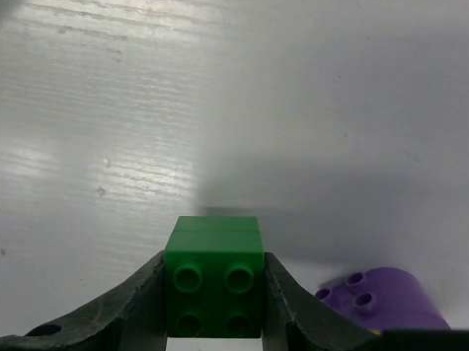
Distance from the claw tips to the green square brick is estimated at 2.2 centimetres.
